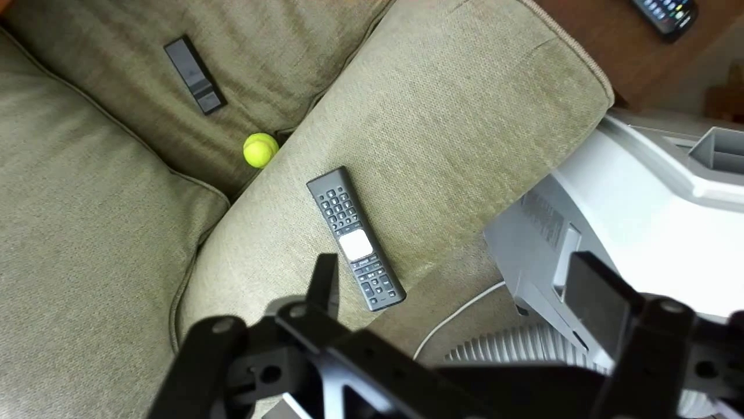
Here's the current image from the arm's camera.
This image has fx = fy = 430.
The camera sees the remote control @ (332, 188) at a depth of 507 mm.
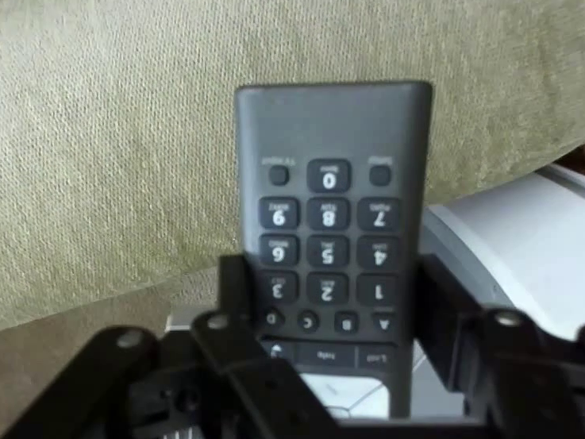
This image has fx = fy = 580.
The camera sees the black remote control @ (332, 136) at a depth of 148 mm.
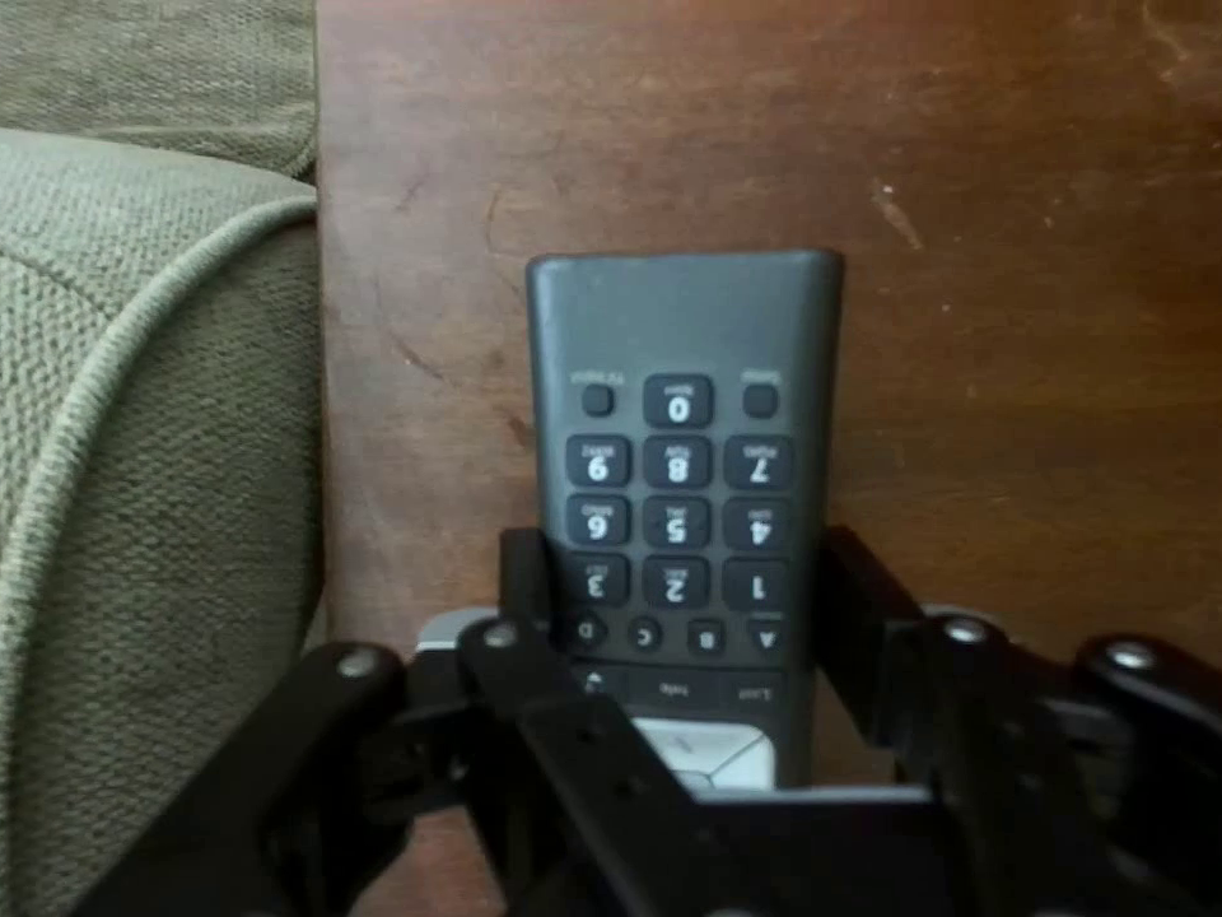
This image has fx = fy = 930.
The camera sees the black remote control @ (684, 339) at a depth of 146 mm.
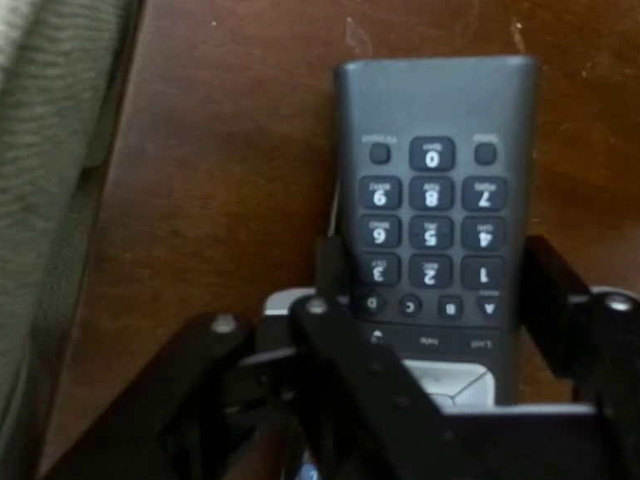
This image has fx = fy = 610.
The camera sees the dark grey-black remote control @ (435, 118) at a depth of 144 mm.
